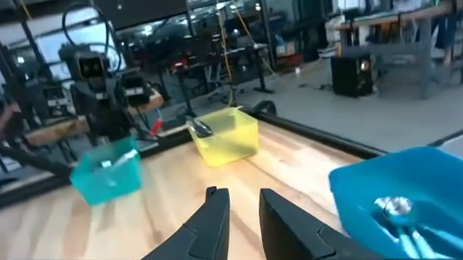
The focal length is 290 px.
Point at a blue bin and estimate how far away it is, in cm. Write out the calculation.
Location: (103, 183)
Edges: (73, 183), (140, 161)
Size in pixels = √((140 - 73)² + (183 - 161)²) = 71 px
True size ≈ 11.3 cm
Distance = focal length · true size / size in pixels = 290 · 11.3 / 71 = 46.2 cm
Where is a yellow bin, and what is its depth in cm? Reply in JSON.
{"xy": [233, 142], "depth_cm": 49.5}
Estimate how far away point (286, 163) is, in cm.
45.3
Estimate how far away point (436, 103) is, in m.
2.386
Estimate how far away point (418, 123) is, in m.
2.160
